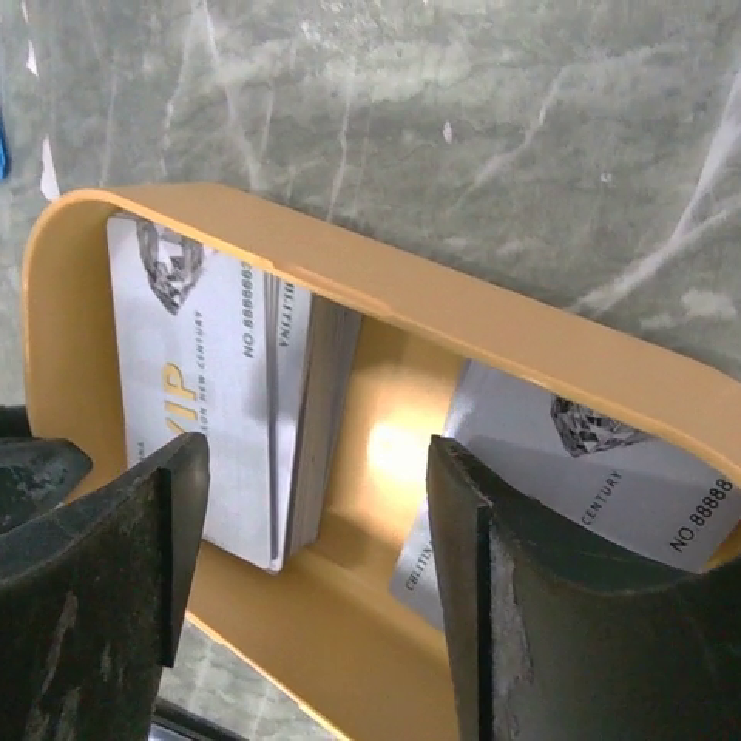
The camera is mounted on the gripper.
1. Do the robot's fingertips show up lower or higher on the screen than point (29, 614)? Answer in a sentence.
The robot's fingertips are higher in the photo.
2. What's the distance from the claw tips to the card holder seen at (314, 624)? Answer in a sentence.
The Euclidean distance from the gripper fingertips to the card holder seen at (314, 624) is 0.057 m.
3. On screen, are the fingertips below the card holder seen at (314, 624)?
No.
